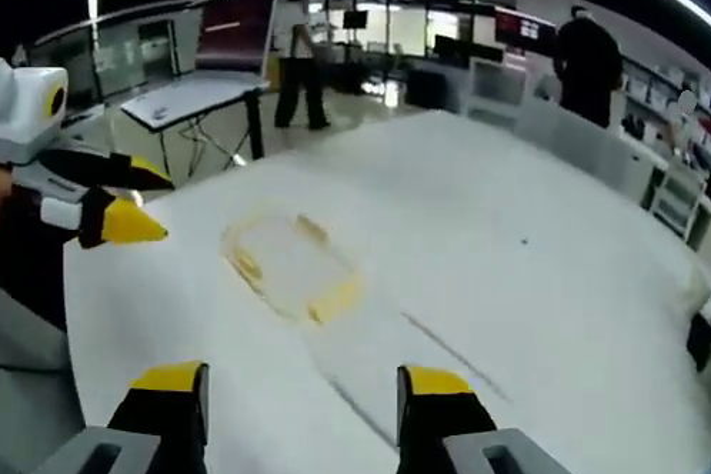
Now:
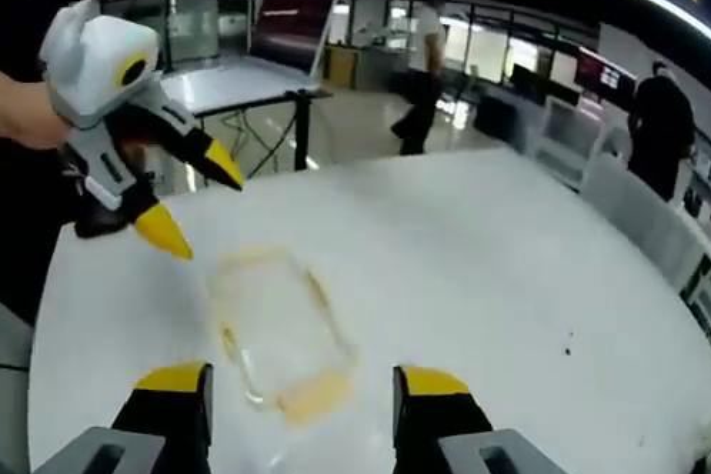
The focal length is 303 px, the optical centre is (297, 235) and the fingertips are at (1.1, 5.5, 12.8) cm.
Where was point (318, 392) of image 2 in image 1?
[337, 297]
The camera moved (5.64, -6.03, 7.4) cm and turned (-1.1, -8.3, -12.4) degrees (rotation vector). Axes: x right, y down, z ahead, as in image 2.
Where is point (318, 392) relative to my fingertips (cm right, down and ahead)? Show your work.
In image 1: (337, 297)
Lens distortion: too large to triangulate
Depth ≈ 23.5 cm
Right of the camera ≈ 1.8 cm
Down from the camera ≈ 13.5 cm
Offset = (right, down, depth) - fingertips = (1.8, 13.5, 23.5) - (1.1, 5.5, 12.8) = (0.7, 8.0, 10.7) cm
Is that point where the fingertips would close? no
